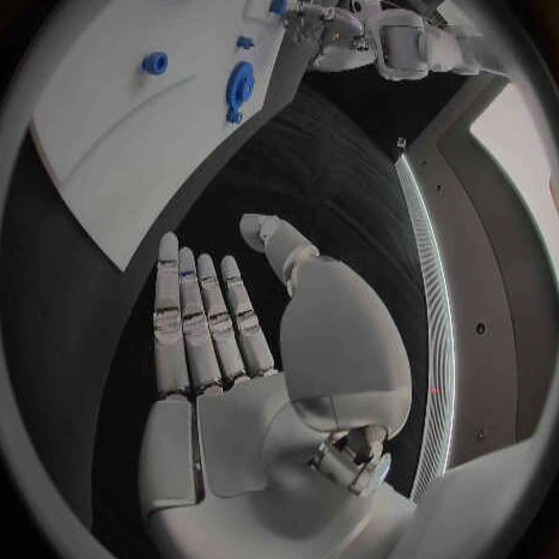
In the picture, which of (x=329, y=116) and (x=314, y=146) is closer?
(x=314, y=146)

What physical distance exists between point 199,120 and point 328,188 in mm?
1057

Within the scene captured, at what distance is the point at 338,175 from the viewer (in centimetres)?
114.3

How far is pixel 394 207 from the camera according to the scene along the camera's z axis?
1.474 meters

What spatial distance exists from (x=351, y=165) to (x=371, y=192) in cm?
28.1

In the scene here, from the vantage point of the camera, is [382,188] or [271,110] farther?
[382,188]

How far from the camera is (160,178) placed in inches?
5.35

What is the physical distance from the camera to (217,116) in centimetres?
17.3

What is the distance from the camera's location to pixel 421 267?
139.0cm

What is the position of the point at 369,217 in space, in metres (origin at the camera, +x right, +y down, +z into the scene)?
(0.728, -0.405, 1.149)

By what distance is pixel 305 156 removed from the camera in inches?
41.48

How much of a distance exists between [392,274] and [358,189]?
638 millimetres

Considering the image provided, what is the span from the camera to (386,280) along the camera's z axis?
1010 mm

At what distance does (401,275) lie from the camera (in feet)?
3.701

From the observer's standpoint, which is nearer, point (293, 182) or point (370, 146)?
point (293, 182)

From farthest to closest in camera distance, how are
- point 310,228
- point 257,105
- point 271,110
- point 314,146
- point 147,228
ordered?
point 314,146 > point 310,228 > point 271,110 > point 257,105 > point 147,228

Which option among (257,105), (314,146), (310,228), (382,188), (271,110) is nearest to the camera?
(257,105)

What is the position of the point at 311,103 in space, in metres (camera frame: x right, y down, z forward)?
(0.402, -1.741, 1.508)

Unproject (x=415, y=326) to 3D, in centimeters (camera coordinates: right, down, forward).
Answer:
(115.6, 31.5, 105.0)

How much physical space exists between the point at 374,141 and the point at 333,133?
128.3cm

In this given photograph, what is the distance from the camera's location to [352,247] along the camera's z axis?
95.3 centimetres

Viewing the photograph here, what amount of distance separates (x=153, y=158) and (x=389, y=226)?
1.661 metres

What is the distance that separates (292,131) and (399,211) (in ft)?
4.579
